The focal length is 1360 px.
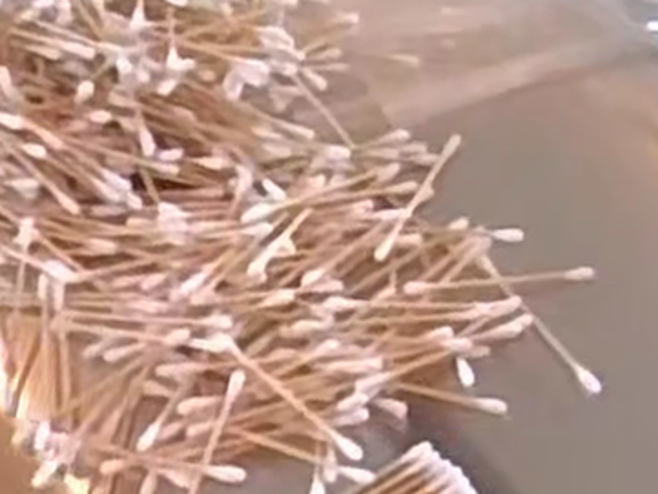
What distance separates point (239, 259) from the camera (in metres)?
0.498

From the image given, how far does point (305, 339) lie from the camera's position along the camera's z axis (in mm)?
496

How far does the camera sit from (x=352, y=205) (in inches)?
20.52

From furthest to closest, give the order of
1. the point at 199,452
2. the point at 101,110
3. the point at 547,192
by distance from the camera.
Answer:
the point at 547,192 > the point at 101,110 > the point at 199,452

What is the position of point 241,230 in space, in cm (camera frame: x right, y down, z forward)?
(-3.2, -0.6, 50.3)

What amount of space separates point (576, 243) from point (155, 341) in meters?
0.229

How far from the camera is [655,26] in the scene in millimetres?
534

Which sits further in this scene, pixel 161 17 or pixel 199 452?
pixel 161 17

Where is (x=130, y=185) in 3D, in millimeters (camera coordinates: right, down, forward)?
(-76, -24, 526)

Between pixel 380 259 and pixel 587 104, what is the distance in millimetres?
153

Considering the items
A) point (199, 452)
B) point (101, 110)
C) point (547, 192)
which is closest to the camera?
point (199, 452)

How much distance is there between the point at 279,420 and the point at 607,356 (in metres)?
0.214

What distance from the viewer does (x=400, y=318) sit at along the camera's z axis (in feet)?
1.638

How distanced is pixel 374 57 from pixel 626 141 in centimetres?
13.2

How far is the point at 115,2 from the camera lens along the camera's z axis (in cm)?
54.0

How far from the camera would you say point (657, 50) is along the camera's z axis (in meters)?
0.540

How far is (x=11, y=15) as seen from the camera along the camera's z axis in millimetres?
534

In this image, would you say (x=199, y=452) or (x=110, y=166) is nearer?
(x=199, y=452)

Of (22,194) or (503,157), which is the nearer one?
(22,194)

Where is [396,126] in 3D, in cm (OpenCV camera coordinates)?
(2.7, -4.8, 54.1)

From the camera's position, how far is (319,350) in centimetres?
48.4

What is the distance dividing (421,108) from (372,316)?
0.313 ft
